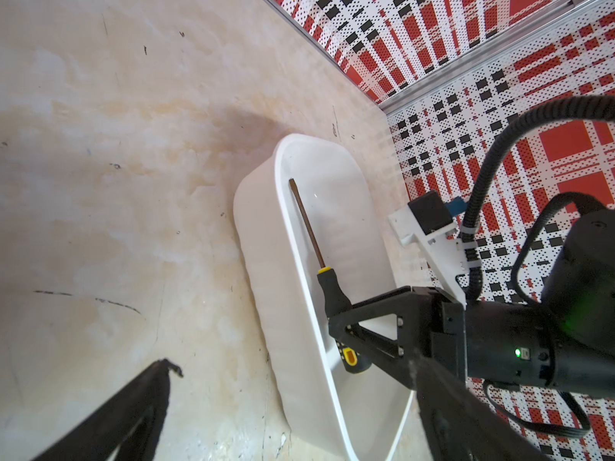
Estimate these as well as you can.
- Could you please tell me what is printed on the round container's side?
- The container is elongated, not round, and its visible side looks plain.
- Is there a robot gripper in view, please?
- Yes, a black one.
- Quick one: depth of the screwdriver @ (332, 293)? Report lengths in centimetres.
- 24.9cm
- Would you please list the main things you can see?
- A white container, a screwdriver, a black robot gripper with cables, a pale worn surface and a red, black and white patterned material.
